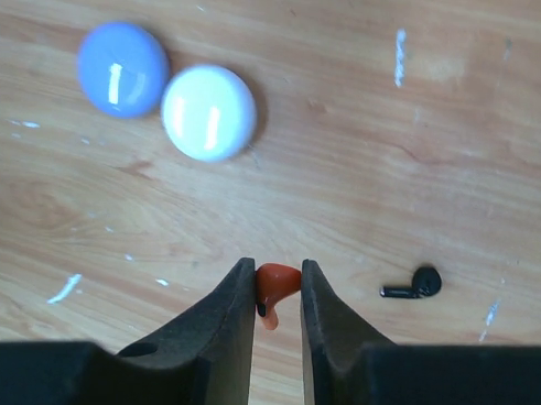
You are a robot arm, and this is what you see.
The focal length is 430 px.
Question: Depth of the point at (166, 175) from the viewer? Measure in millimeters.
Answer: Somewhere near 255 mm.

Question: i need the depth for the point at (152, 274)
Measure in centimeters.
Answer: 26.9 cm, roughly.

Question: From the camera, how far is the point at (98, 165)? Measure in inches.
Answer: 10.4 in.

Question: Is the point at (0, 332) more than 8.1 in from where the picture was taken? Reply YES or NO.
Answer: YES

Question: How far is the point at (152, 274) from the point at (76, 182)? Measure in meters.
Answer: I'd say 0.074 m.

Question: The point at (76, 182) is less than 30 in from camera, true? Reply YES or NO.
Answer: YES

